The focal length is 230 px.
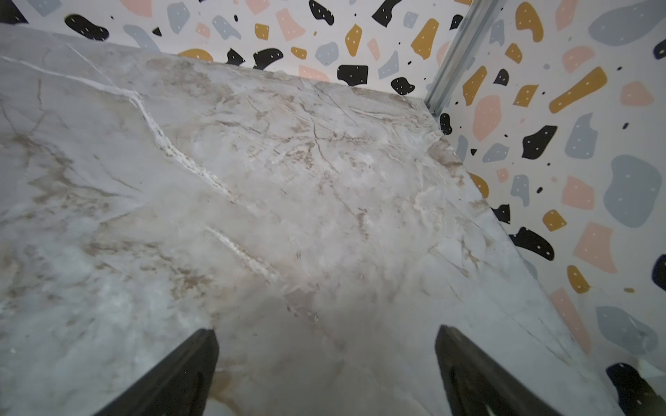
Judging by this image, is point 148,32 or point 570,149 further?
point 148,32

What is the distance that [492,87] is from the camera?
0.35 meters

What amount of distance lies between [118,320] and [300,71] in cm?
39.6

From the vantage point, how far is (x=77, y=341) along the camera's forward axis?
0.13 meters

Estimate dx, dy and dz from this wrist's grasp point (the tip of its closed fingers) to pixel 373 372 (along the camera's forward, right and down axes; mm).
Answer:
(53, 28, 47)

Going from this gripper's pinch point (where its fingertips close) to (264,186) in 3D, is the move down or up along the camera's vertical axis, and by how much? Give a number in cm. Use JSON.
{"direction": "up", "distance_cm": 6.9}

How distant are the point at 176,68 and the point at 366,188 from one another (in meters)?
0.30

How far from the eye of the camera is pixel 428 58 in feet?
1.35

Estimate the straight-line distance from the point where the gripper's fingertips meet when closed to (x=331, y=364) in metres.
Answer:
0.07

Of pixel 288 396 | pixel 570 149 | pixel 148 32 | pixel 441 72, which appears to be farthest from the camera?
pixel 441 72

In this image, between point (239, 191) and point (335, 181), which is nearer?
point (239, 191)

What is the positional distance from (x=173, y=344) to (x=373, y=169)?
22.8cm

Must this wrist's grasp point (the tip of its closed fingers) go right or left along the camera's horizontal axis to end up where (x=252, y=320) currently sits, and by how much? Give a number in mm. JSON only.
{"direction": "left", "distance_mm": 50}

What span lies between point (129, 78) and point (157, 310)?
0.909ft

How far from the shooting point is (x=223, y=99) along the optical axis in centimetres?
29.3

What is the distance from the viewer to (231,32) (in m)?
0.36

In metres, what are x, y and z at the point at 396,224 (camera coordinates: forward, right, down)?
(0.227, 0.067, 0.016)

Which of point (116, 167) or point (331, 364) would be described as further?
point (116, 167)

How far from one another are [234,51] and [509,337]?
0.48m

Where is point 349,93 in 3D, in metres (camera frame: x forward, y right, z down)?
(0.375, 0.034, -0.170)

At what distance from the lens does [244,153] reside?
0.794ft

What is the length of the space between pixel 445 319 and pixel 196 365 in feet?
0.56

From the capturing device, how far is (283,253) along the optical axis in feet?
0.60

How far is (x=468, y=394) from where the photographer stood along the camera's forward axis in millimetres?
78

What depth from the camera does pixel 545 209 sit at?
27.8 cm

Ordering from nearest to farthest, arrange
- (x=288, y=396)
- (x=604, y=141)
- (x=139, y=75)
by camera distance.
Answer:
(x=288, y=396)
(x=604, y=141)
(x=139, y=75)

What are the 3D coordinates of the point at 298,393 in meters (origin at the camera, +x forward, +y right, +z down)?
(0.133, -0.017, 0.100)
